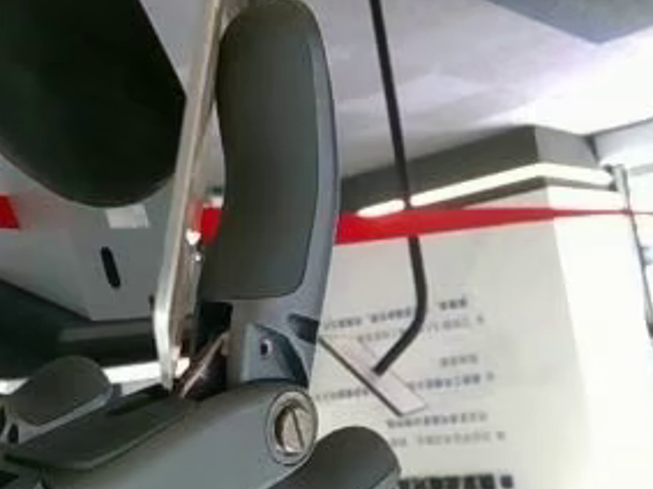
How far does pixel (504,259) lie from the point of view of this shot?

5.54 metres.

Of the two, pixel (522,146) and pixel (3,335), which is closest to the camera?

Pixel (3,335).

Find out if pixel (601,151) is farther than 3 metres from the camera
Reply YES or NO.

YES.

